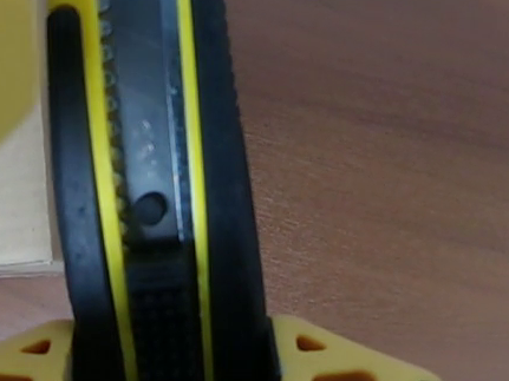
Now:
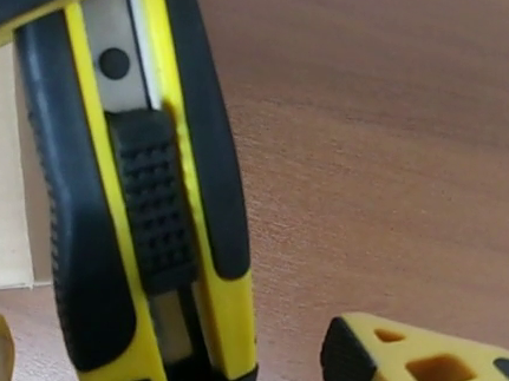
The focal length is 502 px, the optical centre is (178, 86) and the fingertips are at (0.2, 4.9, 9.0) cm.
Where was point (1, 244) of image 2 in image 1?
[22, 223]
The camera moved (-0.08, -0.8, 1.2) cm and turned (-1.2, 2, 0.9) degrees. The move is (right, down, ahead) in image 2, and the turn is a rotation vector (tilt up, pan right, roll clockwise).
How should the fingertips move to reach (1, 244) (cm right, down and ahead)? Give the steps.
In image 1: (22, 223)
Lens distortion: too large to triangulate
Depth by eye ≈ 17.6 cm
Right of the camera ≈ -6.8 cm
Down from the camera ≈ 6.1 cm
From the fingertips = (right, down, depth) - fingertips = (-6.8, 6.1, 17.6) - (0.2, 4.9, 9.0) = (-7.0, 1.2, 8.6) cm
Between the fingers? no
